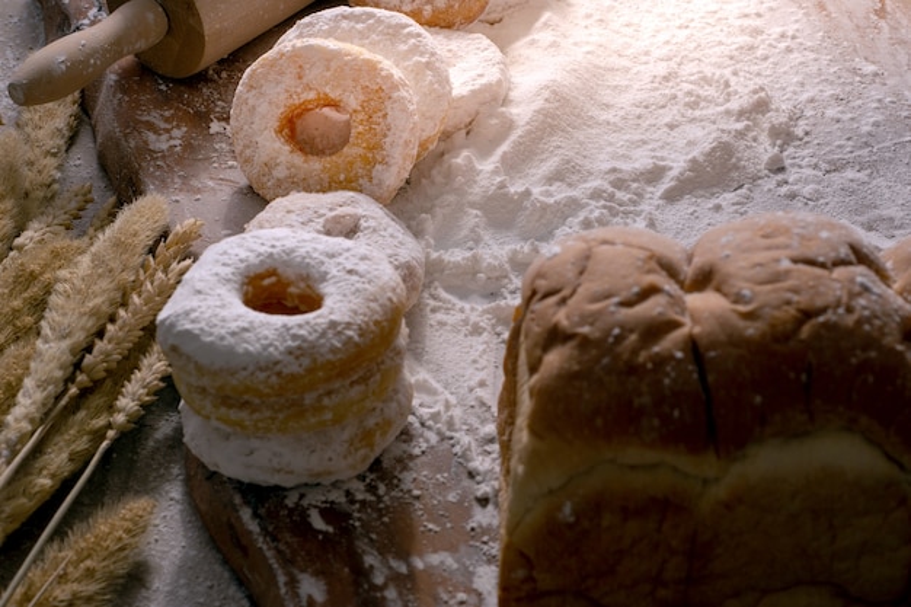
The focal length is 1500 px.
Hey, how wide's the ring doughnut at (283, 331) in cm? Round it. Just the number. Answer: 8
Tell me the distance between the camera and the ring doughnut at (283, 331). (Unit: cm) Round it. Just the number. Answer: 47
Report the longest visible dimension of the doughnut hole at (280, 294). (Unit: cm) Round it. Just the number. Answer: 3
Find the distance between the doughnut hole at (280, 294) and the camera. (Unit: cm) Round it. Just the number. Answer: 51
